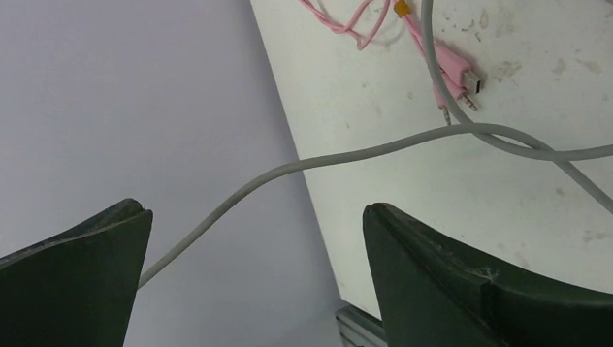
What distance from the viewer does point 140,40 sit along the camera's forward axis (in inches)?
26.65

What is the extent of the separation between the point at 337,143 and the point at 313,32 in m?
0.137

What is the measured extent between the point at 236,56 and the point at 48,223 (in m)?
0.408

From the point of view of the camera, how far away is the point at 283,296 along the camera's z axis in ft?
2.328

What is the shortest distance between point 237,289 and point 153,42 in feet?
1.434

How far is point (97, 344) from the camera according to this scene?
0.100 metres

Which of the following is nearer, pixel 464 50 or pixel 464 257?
pixel 464 257

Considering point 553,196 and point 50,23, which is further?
point 50,23

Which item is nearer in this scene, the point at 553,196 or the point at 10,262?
the point at 10,262

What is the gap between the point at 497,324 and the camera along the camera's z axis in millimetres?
71

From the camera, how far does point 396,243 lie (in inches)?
4.68

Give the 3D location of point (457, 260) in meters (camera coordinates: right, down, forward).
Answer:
(0.031, 0.018, 0.093)

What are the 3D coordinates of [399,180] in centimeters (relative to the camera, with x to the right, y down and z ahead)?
(8.6, 0.6, 40.7)

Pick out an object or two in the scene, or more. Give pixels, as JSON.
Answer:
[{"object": "grey cable", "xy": [361, 151]}]

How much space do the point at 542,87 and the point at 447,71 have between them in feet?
0.217

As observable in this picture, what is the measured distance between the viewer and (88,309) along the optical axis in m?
0.094

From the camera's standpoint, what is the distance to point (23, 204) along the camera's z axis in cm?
60.7

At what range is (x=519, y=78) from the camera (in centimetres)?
24.5
